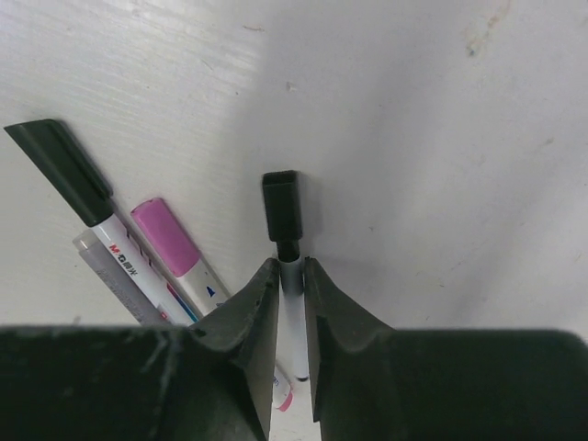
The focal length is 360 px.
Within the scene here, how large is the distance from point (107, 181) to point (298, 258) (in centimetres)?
7.9

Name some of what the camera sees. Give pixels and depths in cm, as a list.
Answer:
- pink-capped pen (165, 237): 13.8 cm
- black-capped pen (60, 170): 12.4 cm

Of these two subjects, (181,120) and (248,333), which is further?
(181,120)

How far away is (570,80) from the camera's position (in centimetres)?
11.7

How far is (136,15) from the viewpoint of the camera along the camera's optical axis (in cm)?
11.1

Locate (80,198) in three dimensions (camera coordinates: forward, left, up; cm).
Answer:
(12.9, 7.8, 0.9)

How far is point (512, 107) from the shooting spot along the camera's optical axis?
0.12 meters

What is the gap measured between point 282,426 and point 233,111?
0.17 metres

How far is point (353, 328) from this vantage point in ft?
0.25

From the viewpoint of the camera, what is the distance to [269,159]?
0.13 m

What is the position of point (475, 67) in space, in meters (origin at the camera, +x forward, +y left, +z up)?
(0.116, -0.059, 0.051)

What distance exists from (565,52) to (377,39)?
61 mm

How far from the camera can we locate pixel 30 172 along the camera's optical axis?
0.14m

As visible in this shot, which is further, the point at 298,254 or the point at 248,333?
the point at 298,254

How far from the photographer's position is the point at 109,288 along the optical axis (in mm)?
146

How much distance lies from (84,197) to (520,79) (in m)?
0.16

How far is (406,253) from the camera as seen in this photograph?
0.15 metres
